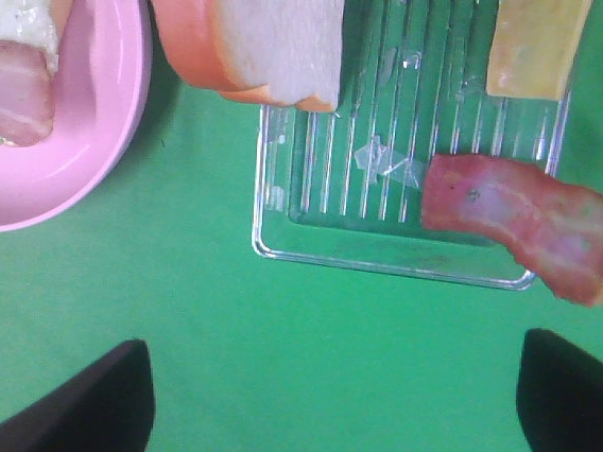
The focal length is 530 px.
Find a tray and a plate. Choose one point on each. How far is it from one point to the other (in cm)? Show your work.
Tray: at (340, 175), depth ≈ 29.4 cm
Plate: at (101, 82), depth ≈ 29.3 cm
Gap across the image ≈ 14.0 cm
Depth gap = 29.4 − 29.3 = 0.1 cm
Distance = √(gap across the image² + depth gap²) = √(14.0² + 0.1²) = 14.0 cm
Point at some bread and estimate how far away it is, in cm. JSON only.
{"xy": [269, 52], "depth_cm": 18.7}
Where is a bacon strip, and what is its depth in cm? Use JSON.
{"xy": [558, 227], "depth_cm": 22.0}
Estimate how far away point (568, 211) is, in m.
0.216
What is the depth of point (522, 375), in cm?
11.9
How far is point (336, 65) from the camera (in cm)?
25.9
